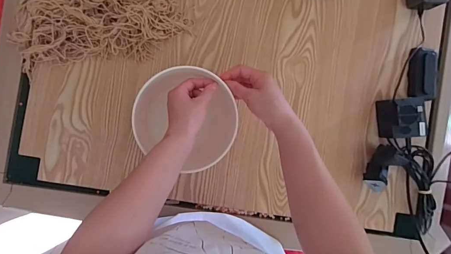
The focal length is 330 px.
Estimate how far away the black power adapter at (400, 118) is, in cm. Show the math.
Edge pixels: (376, 118), (426, 118)
Physical span ≈ 10.0 cm
Span in pixels = 426 - 376 = 50 px
Depth = focal length · physical span / span in pixels = 330 · 10.0 / 50 = 66.0 cm
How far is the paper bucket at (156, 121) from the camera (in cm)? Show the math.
Edge pixels: (184, 65), (184, 173)
Physical span ≈ 18.9 cm
Span in pixels = 173 - 65 = 108 px
Depth = focal length · physical span / span in pixels = 330 · 18.9 / 108 = 57.7 cm
